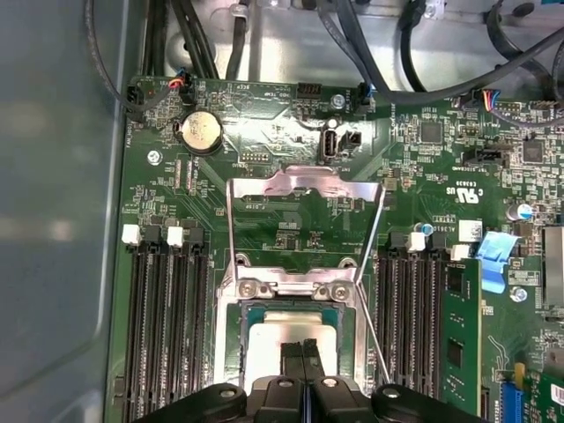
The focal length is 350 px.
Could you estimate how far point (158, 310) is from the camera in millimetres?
172

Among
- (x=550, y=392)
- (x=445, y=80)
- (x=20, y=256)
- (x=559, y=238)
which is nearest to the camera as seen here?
(x=20, y=256)

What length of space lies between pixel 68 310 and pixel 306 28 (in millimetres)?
190

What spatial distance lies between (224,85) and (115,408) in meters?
0.172

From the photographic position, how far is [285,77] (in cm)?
20.1

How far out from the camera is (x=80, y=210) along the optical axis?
0.145 metres

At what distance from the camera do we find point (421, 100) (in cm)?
18.1

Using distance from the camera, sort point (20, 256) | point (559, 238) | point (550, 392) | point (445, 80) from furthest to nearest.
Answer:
point (445, 80)
point (559, 238)
point (550, 392)
point (20, 256)

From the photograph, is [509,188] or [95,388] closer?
[95,388]

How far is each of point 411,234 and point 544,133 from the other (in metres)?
0.104

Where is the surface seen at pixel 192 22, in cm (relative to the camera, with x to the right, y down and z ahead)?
(-4.9, -10.9, 19.5)

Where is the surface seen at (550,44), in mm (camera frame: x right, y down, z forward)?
(137, -87, 176)

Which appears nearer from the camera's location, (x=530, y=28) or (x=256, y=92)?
(x=256, y=92)

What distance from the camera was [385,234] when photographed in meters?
0.182

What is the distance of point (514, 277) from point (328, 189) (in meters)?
0.126

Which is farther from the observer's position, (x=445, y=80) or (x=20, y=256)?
(x=445, y=80)

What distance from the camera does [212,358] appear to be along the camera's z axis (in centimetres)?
17.3

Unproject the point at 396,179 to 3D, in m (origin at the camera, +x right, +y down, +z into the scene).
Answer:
(0.061, -0.019, 0.185)

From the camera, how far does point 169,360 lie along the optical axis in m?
0.171

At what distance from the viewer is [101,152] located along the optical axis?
0.162 m

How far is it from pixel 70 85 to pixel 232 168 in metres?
0.079

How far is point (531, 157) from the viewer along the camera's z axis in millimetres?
190

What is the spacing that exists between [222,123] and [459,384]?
0.171 m
